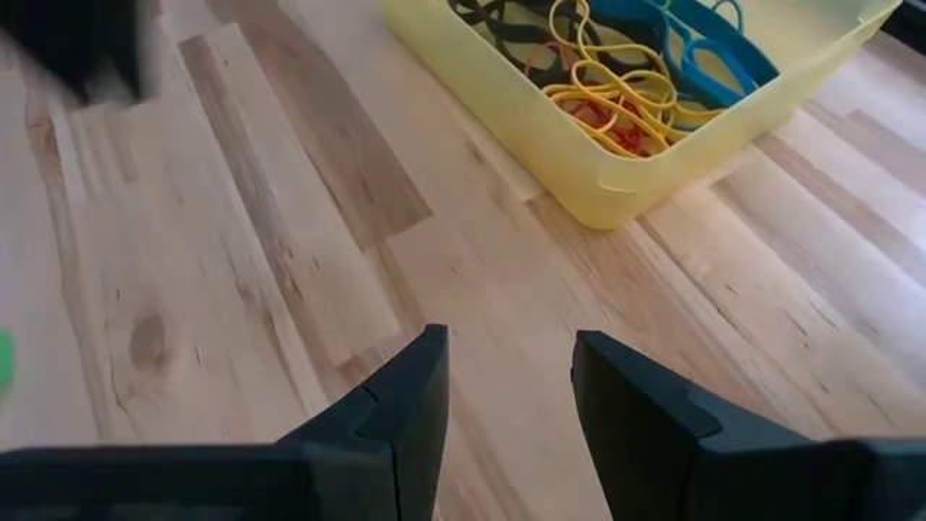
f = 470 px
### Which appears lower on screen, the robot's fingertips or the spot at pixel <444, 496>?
the spot at pixel <444, 496>

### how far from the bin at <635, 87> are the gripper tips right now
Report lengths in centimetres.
22.7

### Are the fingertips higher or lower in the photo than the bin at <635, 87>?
lower

